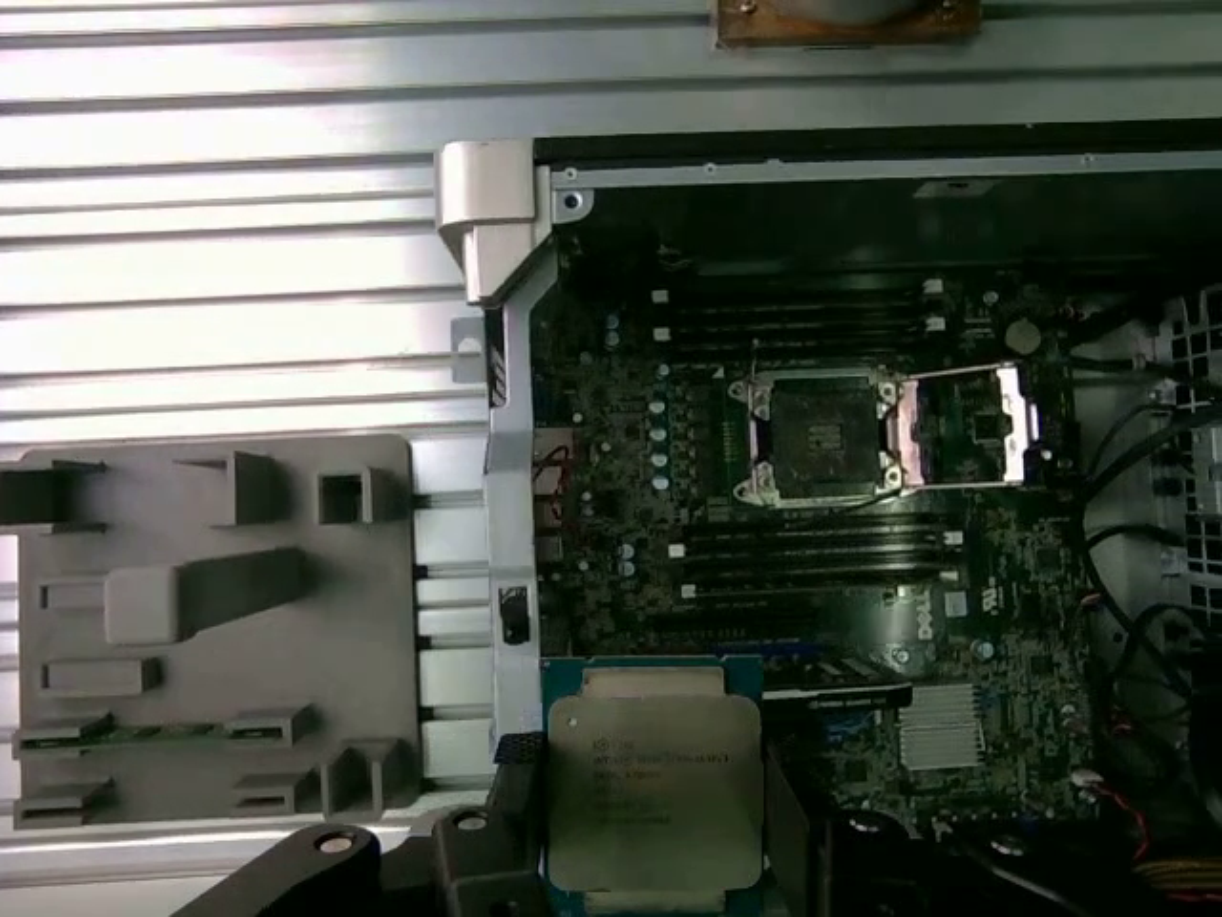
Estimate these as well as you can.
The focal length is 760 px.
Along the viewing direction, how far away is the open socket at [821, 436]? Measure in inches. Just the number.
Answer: 16.3
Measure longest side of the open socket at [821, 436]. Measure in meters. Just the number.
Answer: 0.140
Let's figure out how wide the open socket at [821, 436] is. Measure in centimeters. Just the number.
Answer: 6.8
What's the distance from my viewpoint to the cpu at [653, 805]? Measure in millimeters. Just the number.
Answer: 149
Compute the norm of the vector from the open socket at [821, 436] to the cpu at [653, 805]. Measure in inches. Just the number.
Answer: 11.8
